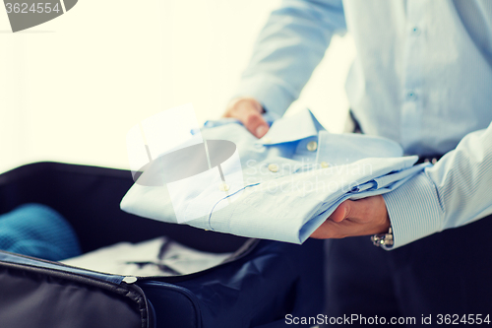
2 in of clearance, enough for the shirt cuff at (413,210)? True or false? False.
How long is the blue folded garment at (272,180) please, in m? I'd guess 0.328 m.
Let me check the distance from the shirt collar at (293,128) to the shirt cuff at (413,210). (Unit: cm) It's about 17.6 cm.
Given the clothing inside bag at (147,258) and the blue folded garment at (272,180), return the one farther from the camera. Looks like the clothing inside bag.
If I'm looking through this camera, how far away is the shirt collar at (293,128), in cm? 56.7 cm.
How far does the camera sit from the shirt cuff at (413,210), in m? It's about 0.484 m away.
